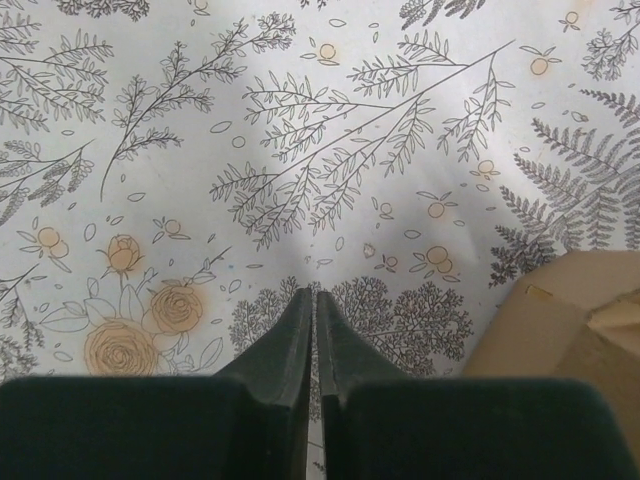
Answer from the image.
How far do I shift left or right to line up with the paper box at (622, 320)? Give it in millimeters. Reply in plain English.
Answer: Something like 112 millimeters to the right.
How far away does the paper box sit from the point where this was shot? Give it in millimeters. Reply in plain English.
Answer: 156 millimeters.
